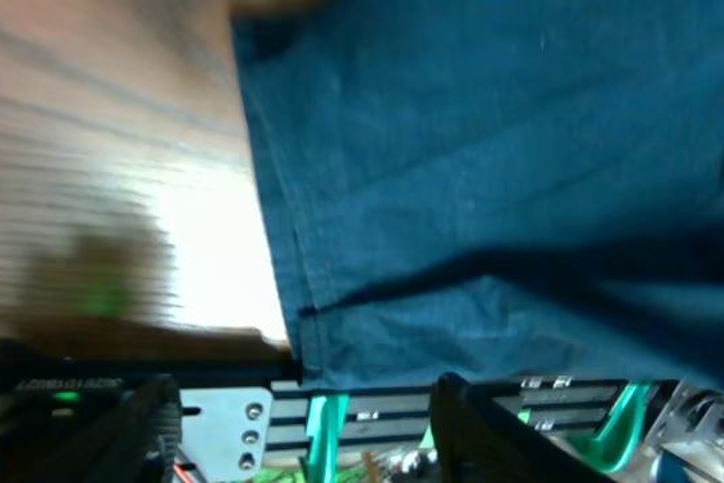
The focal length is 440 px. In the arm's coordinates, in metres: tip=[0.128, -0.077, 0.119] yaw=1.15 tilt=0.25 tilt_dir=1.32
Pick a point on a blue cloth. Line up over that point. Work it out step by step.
Blue cloth: pixel (488, 136)
Going straight down, the gripper lands at: (237, 205)
Offset right in the picture ≈ 0.128 m
Offset up in the picture ≈ 0.031 m
Picture right, in the arm's axes = (cos(yaw), sin(yaw)) = (cos(1.15), sin(1.15)) = (0.408, 0.913)
Picture up, in the arm's axes = (-sin(yaw), cos(yaw)) = (-0.913, 0.408)
Move = offset right · picture right + offset up · picture up = 0.128 · (0.408, 0.913) + 0.031 · (-0.913, 0.408) = (0.024, 0.130) m
Target = tip + move = (0.128, -0.077) + (0.024, 0.130) = (0.152, 0.053) m
Distance to move = √(0.024² + 0.130²) = 0.132 m
Lined up already (within 0.02 m)? 0.132 ≥ 0.02, so no
